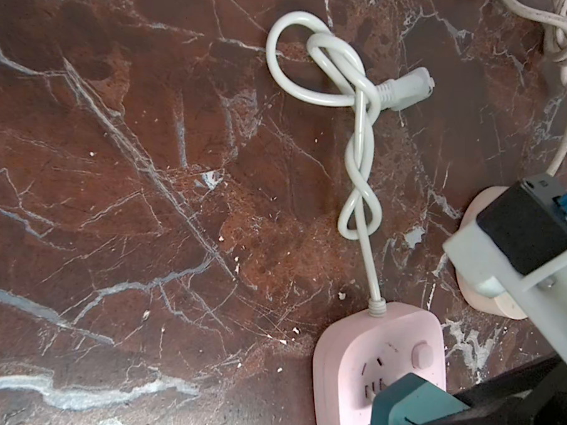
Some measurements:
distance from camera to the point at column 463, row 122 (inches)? About 14.2 inches.
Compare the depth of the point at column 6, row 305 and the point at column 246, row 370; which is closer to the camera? The point at column 6, row 305.
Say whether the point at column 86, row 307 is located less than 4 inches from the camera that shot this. No.
